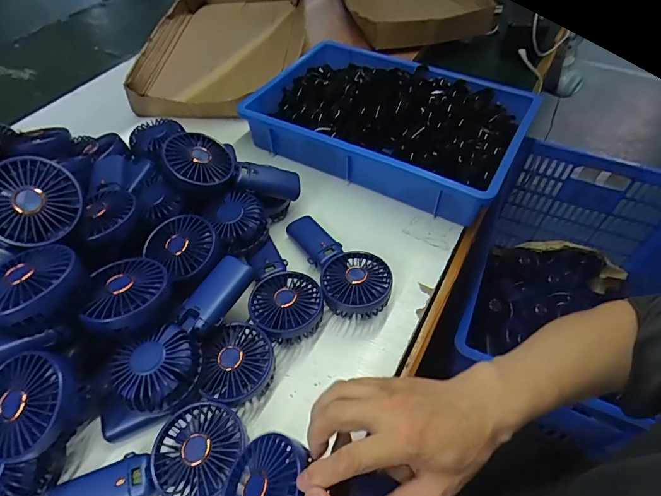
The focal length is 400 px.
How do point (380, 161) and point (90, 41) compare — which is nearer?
point (380, 161)

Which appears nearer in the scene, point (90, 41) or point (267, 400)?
point (267, 400)

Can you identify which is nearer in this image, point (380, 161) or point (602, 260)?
point (380, 161)

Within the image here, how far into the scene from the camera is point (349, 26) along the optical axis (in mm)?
1050

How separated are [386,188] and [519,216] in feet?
2.28

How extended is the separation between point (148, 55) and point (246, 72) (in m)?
0.23

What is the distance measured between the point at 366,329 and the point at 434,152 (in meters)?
0.29

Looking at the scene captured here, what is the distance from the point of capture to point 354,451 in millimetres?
281

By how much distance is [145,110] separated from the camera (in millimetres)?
795

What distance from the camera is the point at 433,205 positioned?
0.58 m

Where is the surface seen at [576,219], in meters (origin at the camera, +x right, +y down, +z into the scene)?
(0.704, -0.080, 1.147)

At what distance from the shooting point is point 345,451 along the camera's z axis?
282 mm

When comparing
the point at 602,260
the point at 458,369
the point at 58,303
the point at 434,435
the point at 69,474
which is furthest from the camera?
the point at 602,260

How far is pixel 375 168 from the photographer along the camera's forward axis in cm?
60.1

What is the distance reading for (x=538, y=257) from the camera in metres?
1.20

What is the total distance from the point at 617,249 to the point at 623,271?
0.07m

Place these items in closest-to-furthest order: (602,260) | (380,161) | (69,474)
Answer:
(69,474)
(380,161)
(602,260)

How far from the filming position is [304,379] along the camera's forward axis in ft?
1.49

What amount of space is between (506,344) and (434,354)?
283mm

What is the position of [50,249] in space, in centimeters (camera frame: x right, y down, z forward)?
(-26.6, 0.1, 38.0)

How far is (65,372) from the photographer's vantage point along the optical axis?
34.8cm

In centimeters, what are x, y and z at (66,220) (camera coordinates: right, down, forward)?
(-26.4, -2.7, 40.0)

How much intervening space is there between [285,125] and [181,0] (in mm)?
719
